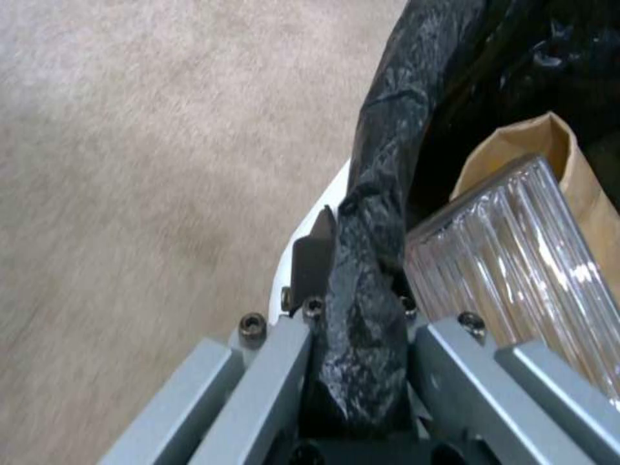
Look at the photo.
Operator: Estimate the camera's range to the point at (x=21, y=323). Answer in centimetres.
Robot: 39.1 cm, roughly.
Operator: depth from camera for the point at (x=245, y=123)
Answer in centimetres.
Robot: Its depth is about 60.9 cm.
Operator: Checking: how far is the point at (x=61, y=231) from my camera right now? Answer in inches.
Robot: I'd say 17.7 in.
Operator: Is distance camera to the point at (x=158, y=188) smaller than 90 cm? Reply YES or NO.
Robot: YES
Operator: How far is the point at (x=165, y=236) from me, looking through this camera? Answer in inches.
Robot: The point at (x=165, y=236) sits about 18.8 in away.
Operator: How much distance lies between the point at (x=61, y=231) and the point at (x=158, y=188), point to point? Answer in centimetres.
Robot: approx 13.8 cm
